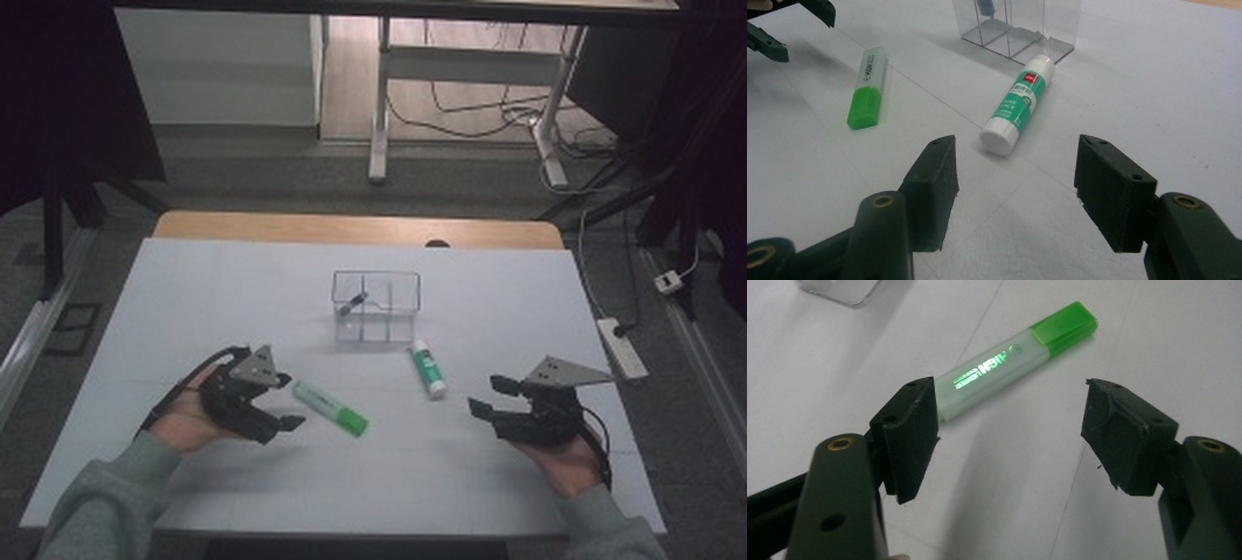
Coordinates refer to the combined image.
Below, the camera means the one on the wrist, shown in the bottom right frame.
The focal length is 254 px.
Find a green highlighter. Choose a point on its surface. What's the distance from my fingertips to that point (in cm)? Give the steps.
Where the fingertips would meet: at (1005, 409), depth ≈ 10.8 cm
Green highlighter: at (1016, 362), depth ≈ 15.0 cm
Forward = object depth - fingertip depth = 15.0 - 10.8 = 4.2 cm
Right of the fingertips ≈ 0.8 cm
Down from the fingertips ≈ -3.0 cm
Straight-line distance = √(forward² + right² + down²) = √(4.2² + 0.8² + (-3.0)²) = 5.2 cm
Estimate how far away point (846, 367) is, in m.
0.17
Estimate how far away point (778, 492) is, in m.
0.06
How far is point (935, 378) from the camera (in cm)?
16.2
